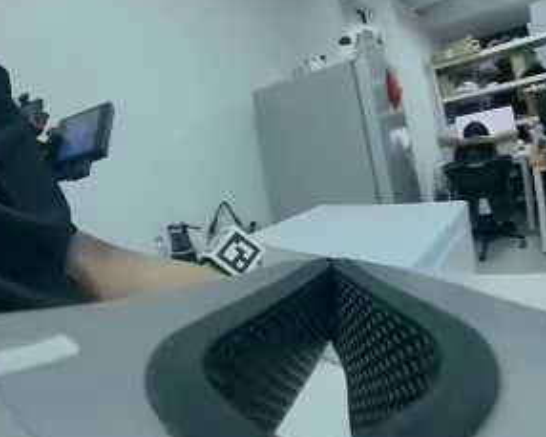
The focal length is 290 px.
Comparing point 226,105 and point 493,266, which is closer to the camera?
point 226,105

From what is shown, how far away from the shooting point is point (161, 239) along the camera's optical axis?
109.6 centimetres

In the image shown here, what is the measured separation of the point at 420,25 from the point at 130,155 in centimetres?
348.7

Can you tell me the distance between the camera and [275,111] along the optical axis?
1.138 meters

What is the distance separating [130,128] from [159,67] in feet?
0.909

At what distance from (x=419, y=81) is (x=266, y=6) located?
6.472 ft

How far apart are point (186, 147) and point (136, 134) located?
203mm

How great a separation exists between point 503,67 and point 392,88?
10.001 feet

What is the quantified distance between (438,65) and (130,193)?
121.40 inches

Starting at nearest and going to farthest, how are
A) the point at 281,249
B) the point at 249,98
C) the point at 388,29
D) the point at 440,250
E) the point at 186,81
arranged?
the point at 440,250
the point at 281,249
the point at 186,81
the point at 249,98
the point at 388,29

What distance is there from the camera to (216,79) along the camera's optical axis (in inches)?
48.08

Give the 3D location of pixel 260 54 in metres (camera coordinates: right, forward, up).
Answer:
(-0.094, 1.341, 0.826)

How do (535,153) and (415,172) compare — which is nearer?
(415,172)

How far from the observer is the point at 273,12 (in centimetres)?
136.7

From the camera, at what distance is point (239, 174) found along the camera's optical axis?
1.329 meters

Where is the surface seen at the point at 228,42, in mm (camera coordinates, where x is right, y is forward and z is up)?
(-250, 1229, 813)

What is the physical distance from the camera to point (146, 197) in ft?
3.610

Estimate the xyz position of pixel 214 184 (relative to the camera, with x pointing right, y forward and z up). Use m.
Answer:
(-0.249, 1.261, 0.139)

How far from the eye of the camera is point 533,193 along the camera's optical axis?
2.071 m

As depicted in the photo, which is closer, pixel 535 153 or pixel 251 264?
pixel 251 264

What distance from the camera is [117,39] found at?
0.949 metres

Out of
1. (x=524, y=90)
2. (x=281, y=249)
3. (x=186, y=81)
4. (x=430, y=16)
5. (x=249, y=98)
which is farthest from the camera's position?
(x=430, y=16)

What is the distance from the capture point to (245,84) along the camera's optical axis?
1.311 metres
